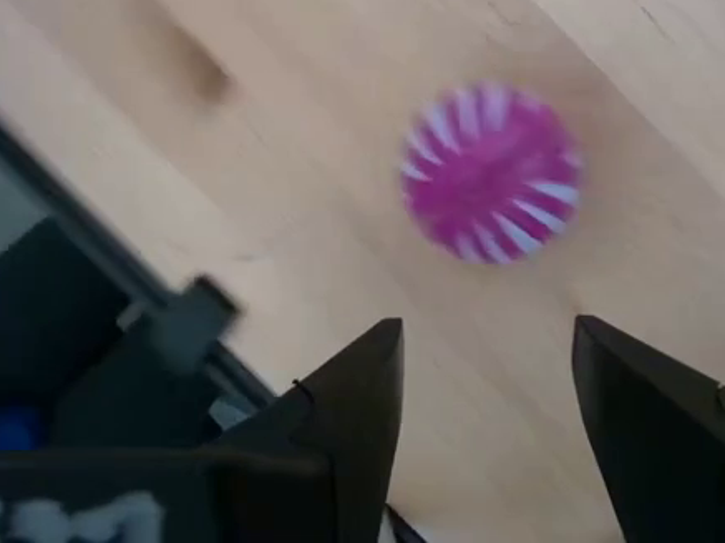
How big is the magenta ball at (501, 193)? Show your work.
Real size ≈ 5.3 cm
Opposite edges: (442, 100), (537, 248)
Size in pixels = √((537 - 442)² + (248 - 100)²) = 176 px
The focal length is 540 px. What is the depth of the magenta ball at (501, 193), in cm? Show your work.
Depth = focal length × real size / size in pixels = 540 × 5.3 / 176 = 16.3 cm
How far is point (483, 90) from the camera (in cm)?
16.0
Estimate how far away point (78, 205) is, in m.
0.239
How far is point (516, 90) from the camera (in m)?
0.184
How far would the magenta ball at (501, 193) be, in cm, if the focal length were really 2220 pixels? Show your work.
Depth = focal length × real size / size in pixels = 2220 × 5.3 / 176 = 66.9 cm
